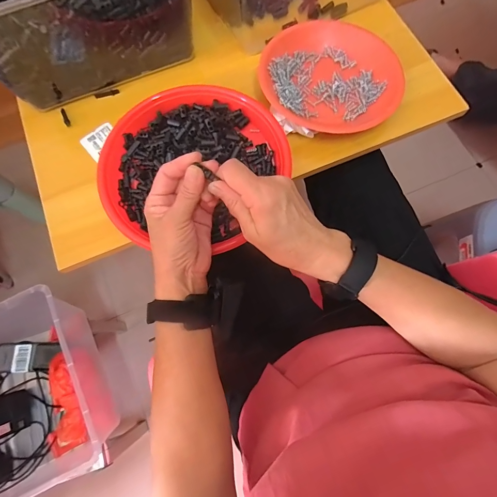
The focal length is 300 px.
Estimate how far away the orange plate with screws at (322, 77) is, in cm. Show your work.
Opposite edges: (258, 78), (405, 78)
True size ≈ 20.5 cm
Apparent size = 405 − 258 = 147 px
Distance = focal length × true size / apparent size = 300 × 20.5 / 147 = 41.8 cm
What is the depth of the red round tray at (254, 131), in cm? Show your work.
Opposite edges: (97, 169), (292, 169)
True size ≈ 25.5 cm
Apparent size = 292 − 97 = 195 px
Distance = focal length × true size / apparent size = 300 × 25.5 / 195 = 39.2 cm
